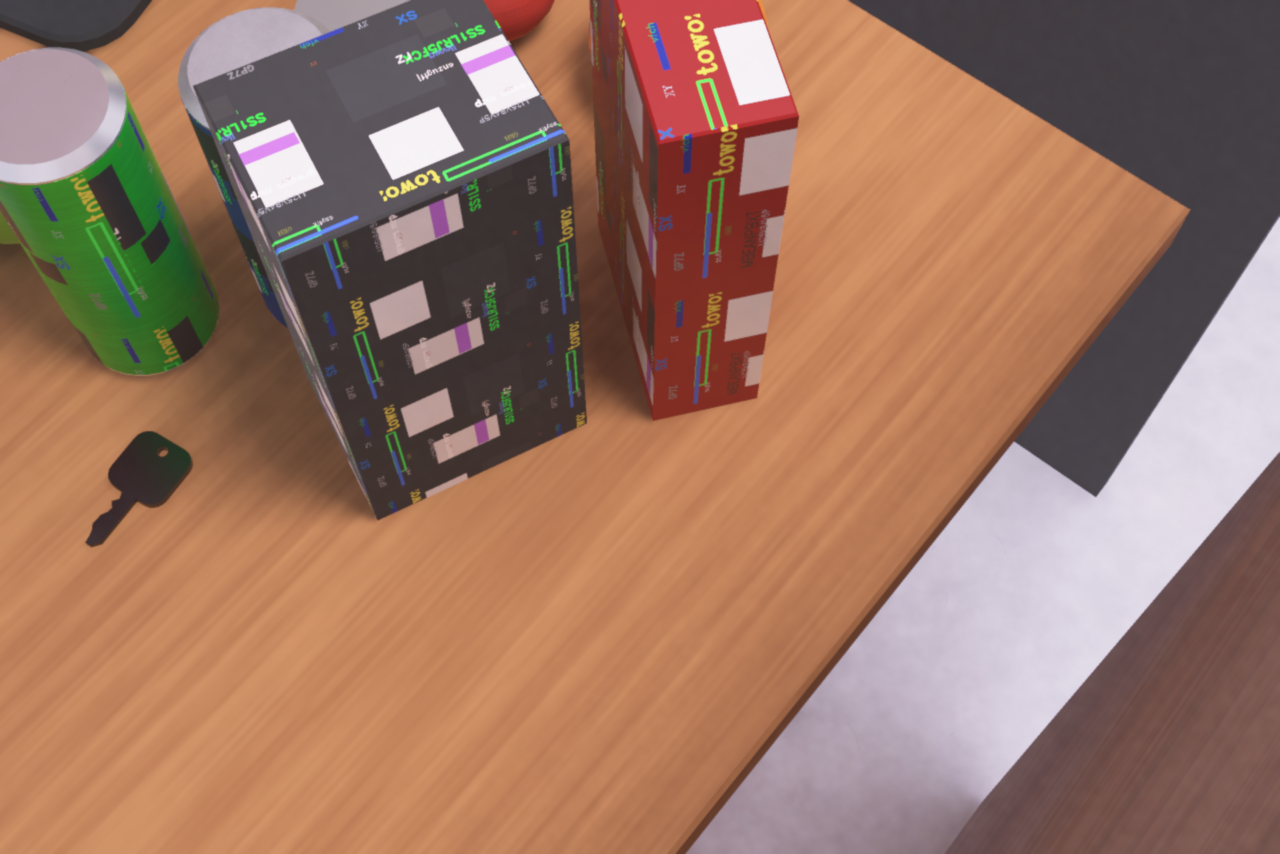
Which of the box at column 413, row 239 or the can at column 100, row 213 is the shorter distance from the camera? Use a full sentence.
Out of the box at column 413, row 239 and the can at column 100, row 213, closest to the camera is the box.

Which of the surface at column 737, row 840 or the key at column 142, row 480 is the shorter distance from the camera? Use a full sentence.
Out of the surface at column 737, row 840 and the key at column 142, row 480, closest to the camera is the key at column 142, row 480.

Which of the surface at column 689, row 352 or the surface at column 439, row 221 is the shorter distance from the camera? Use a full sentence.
Out of the surface at column 689, row 352 and the surface at column 439, row 221, closest to the camera is the surface at column 439, row 221.

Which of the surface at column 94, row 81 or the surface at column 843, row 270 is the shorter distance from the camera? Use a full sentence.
Out of the surface at column 94, row 81 and the surface at column 843, row 270, closest to the camera is the surface at column 94, row 81.

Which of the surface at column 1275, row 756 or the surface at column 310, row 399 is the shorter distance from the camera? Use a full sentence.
Out of the surface at column 1275, row 756 and the surface at column 310, row 399, closest to the camera is the surface at column 1275, row 756.

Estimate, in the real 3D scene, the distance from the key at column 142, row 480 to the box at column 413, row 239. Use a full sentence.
Measured point to point, the key at column 142, row 480 and the box at column 413, row 239 are 0.199 m apart.

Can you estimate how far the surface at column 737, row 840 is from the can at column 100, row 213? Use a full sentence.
The distance separating the can at column 100, row 213 and the surface at column 737, row 840 is roughly 0.975 m.

